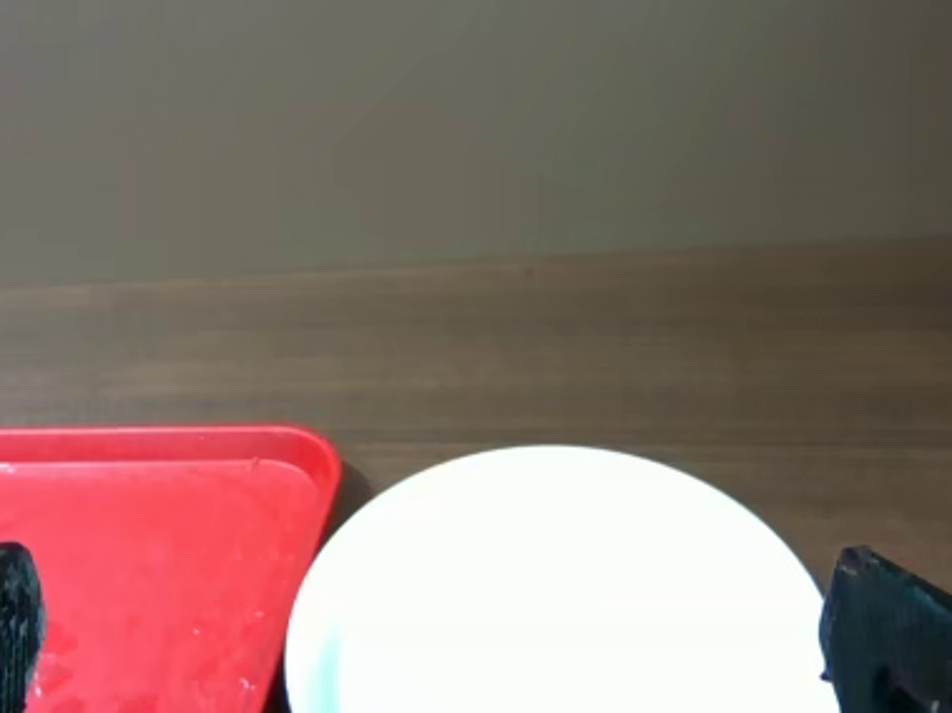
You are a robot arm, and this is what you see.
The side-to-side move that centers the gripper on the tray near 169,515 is 0.128 m to the left.
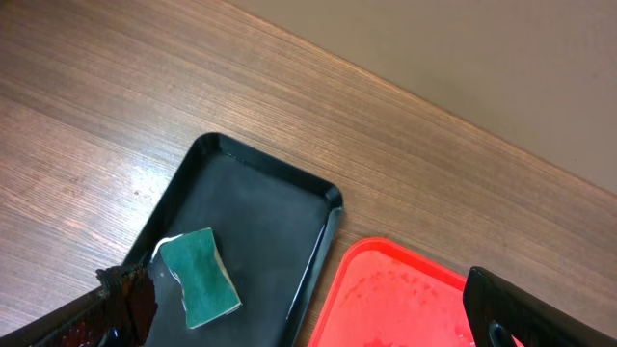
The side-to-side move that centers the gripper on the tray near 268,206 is 0.049 m to the left.
